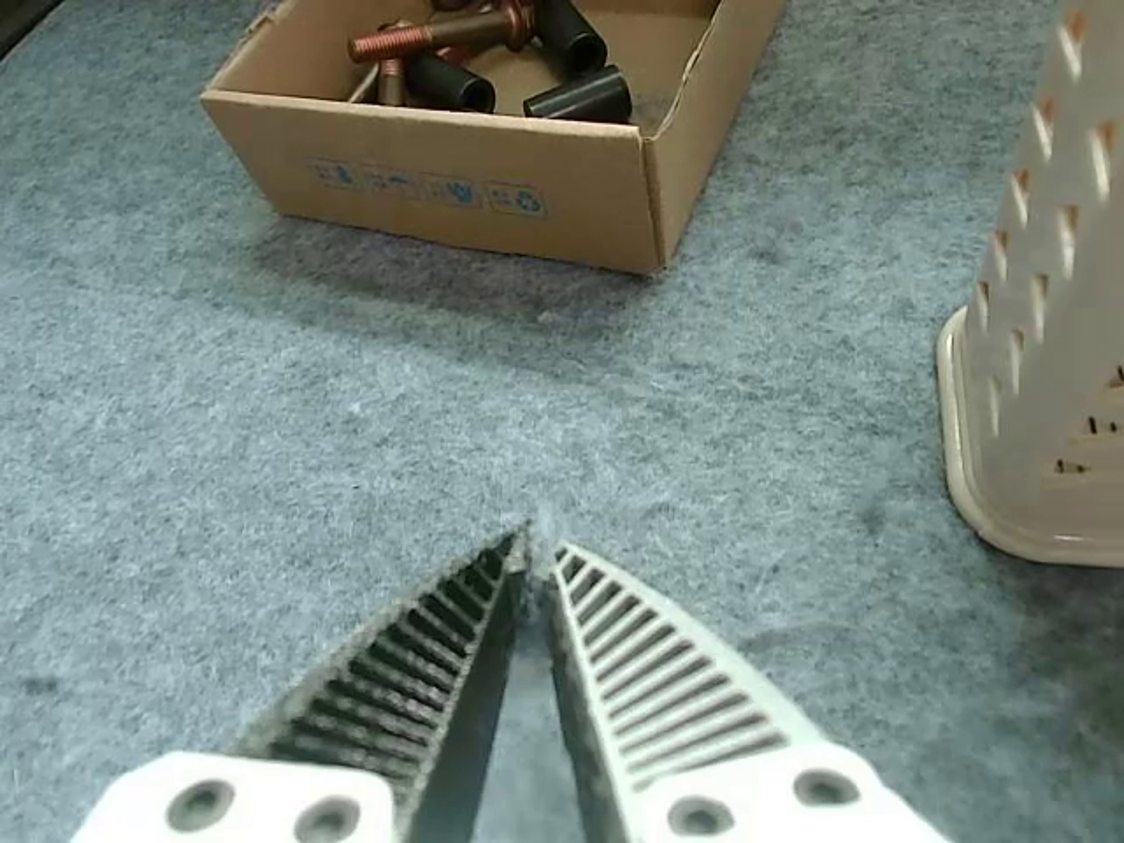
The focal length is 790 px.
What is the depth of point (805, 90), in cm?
27.1
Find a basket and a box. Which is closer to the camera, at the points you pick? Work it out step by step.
Basket: at (1056, 353), depth ≈ 13.5 cm
Box: at (508, 174), depth ≈ 22.3 cm
Compare the depths: 13.5 < 22.3
Closer to the camera: basket
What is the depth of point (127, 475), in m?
0.238
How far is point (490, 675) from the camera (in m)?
0.110
